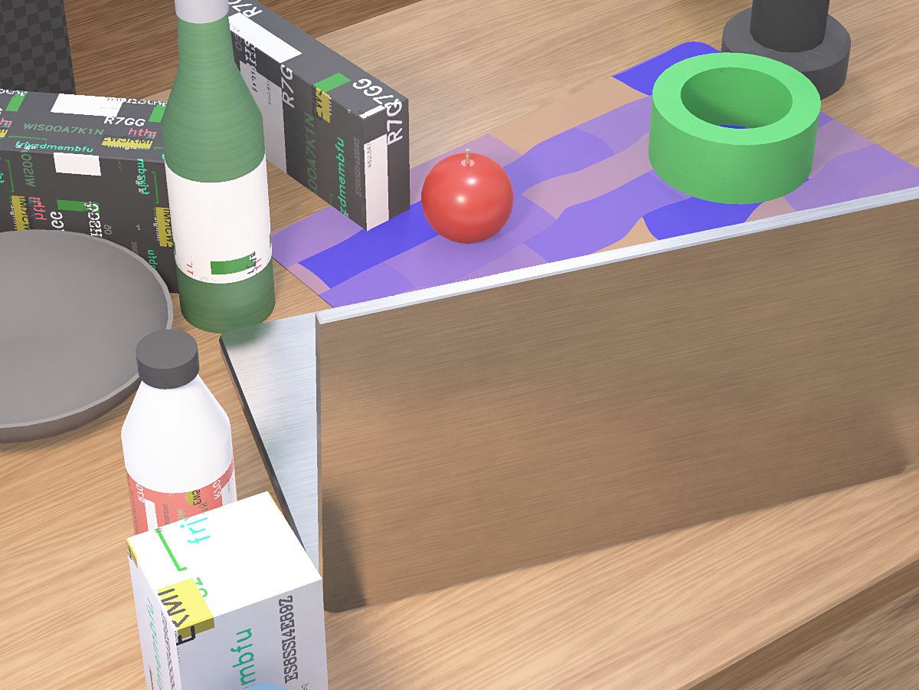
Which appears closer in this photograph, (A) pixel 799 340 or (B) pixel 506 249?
(A) pixel 799 340

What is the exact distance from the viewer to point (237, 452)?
1.213 m

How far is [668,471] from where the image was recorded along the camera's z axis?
1121 millimetres

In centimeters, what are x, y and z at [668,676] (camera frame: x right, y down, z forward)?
(10.9, 17.2, 108.3)

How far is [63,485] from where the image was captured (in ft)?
3.908

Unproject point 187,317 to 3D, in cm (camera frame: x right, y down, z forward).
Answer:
(-17.0, -1.7, 130.2)

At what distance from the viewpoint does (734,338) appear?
1.057 meters

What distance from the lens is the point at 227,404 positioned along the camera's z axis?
1.245 meters

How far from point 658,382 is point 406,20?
601mm

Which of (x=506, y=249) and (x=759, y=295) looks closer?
(x=759, y=295)

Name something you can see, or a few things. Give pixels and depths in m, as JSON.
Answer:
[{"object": "bottle", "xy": [217, 179], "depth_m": 1.220}]

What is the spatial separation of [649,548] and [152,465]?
292 millimetres

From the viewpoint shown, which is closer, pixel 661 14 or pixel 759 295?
pixel 759 295

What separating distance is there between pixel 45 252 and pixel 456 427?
0.386 metres

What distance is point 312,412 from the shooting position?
122.1 centimetres

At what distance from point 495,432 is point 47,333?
0.368 meters

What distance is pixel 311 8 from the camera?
299.2 cm

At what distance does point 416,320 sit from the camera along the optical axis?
96.9 cm
